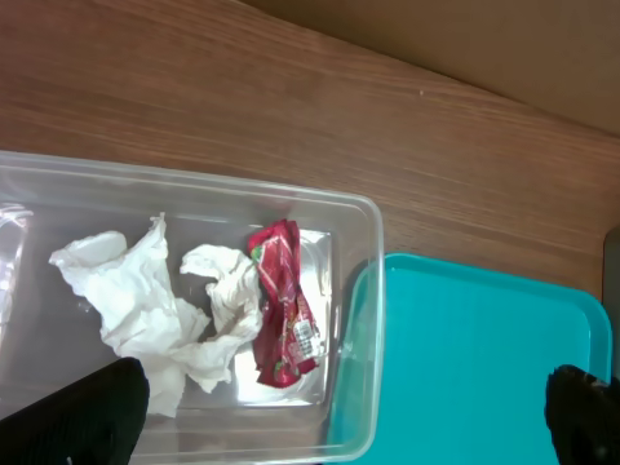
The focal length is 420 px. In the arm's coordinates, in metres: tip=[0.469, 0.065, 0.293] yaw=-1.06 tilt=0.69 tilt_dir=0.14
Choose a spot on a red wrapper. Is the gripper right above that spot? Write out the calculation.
Red wrapper: pixel (286, 344)
Where the gripper would land: (257, 328)
Gap right in the image: about 0.024 m
Gap up in the image: about -0.012 m
Image right, in the arm's axes = (cos(yaw), sin(yaw)) = (cos(-1.06), sin(-1.06)) = (0.489, -0.872)
Image up, in the arm's axes = (-sin(yaw), cos(yaw)) = (0.872, 0.489)
Move = gap right * image right + gap up * image up = 0.024 * (0.489, -0.872) + (-0.012) * (0.872, 0.489) = (0.001, -0.027) m
New position = tip + move = (0.469, 0.065) + (0.001, -0.027) = (0.470, 0.038) m
Distance to move = sqrt(0.001^2 + (-0.027)^2) = 0.027 m
Lined up (within 0.02 m)? 0.027 >= 0.02, so no
